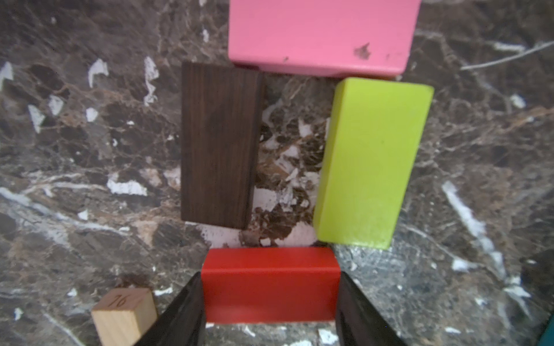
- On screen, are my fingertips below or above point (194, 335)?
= Above.
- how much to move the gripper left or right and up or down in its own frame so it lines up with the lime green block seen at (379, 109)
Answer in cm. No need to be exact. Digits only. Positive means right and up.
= [4, 8]
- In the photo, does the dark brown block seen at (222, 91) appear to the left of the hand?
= Yes.
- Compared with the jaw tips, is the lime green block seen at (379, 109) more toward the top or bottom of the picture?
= Top.
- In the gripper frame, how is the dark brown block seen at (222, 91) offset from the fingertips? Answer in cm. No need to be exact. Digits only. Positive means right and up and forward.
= [-2, 8, 1]
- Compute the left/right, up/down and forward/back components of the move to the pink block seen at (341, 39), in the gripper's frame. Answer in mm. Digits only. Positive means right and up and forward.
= [23, 96, 13]
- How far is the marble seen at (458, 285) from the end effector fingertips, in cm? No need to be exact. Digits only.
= 10
